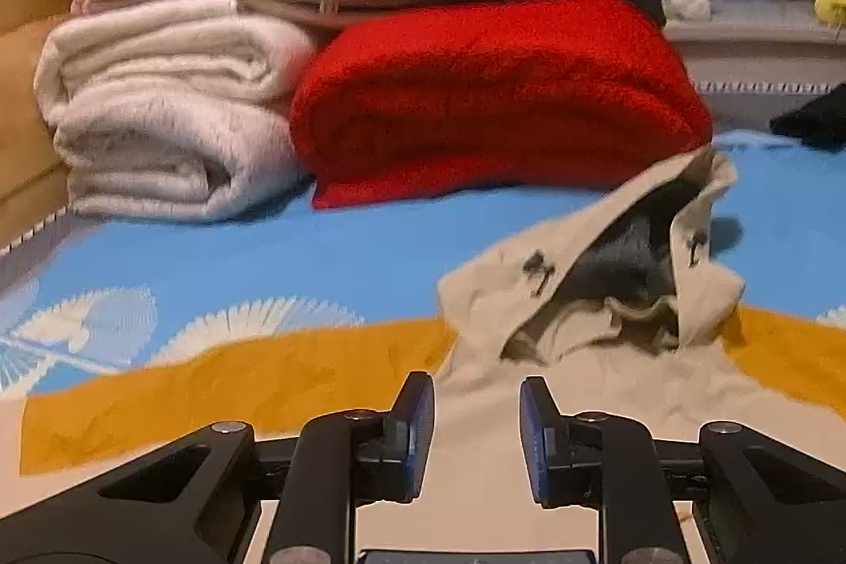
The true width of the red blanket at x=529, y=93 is 10.1in.
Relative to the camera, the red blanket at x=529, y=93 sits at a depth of 29.2in.
